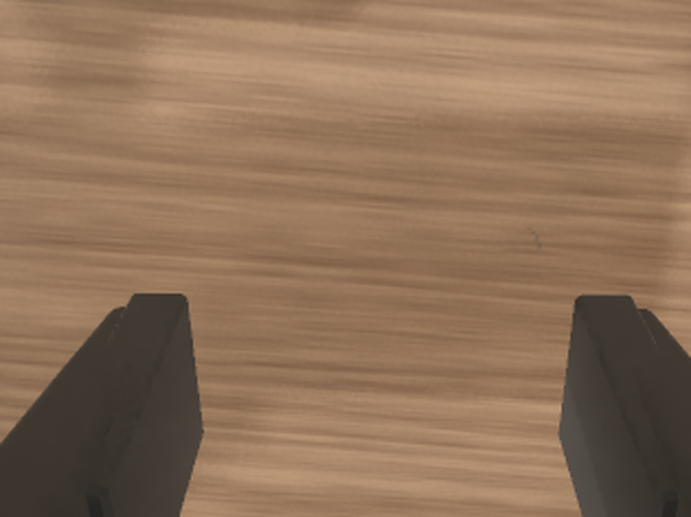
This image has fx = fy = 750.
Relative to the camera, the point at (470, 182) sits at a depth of 4.7 inches.
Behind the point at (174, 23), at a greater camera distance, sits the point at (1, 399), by 1.5 inches.
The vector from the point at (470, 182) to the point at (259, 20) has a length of 1.7 inches.
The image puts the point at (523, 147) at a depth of 4.6 inches.
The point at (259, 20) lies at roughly 4.2 inches from the camera.
